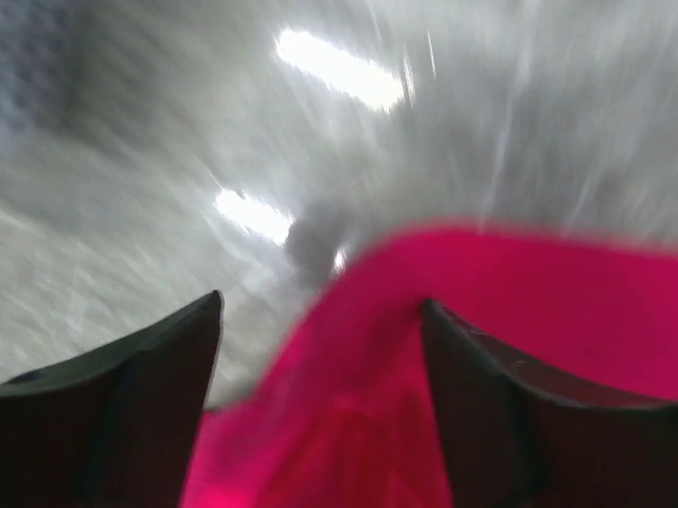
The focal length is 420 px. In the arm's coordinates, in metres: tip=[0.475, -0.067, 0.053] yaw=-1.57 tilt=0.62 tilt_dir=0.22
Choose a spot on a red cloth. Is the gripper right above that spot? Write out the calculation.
Red cloth: at (335, 431)
Going straight down, the gripper lands at: (337, 273)
Error right in the image ≈ 0.002 m
Error up in the image ≈ -0.072 m
Image right, in the arm's axes = (cos(yaw), sin(yaw)) = (cos(-1.57), sin(-1.57)) = (0.001, -1.000)
Image up, in the arm's axes = (-sin(yaw), cos(yaw)) = (1.000, 0.001)
Move = error right * image right + error up * image up = 0.002 * (0.001, -1.000) + (-0.072) * (1.000, 0.001) = (-0.072, -0.002) m
Goal = tip + move = (0.475, -0.067) + (-0.072, -0.002) = (0.403, -0.069) m
Distance to move = sqrt((-0.072)^2 + (-0.002)^2) = 0.072 m
Lined up (within 0.02 m)? 0.072 >= 0.02, so no
